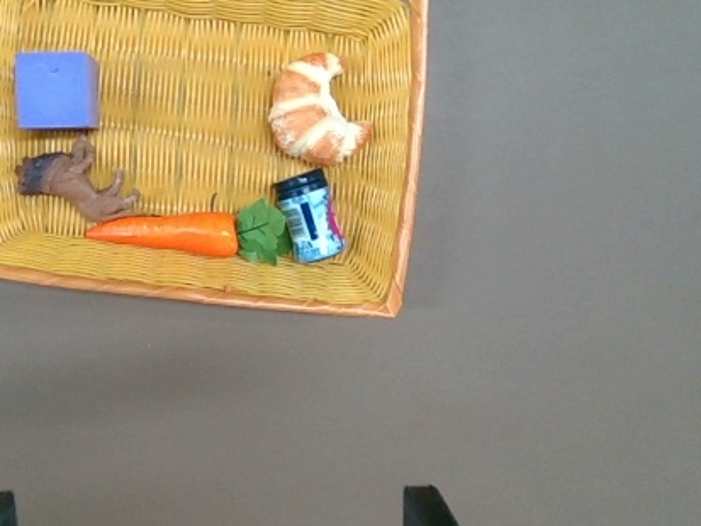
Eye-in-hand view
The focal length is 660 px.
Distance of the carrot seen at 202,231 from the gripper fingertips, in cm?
approximately 44.6 cm
